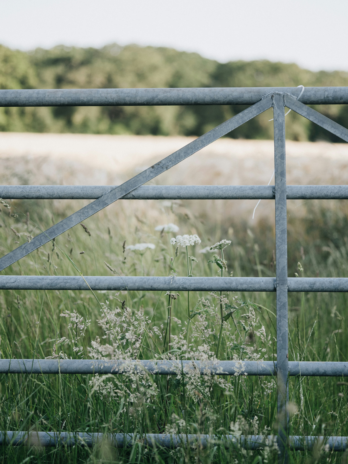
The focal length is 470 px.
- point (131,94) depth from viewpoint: 109.6 cm
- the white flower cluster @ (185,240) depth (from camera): 116.3 cm
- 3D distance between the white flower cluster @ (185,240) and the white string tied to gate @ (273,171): 28.8 cm
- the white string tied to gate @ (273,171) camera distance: 119.0 cm
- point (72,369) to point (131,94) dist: 66.1 cm
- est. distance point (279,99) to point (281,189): 21.6 cm
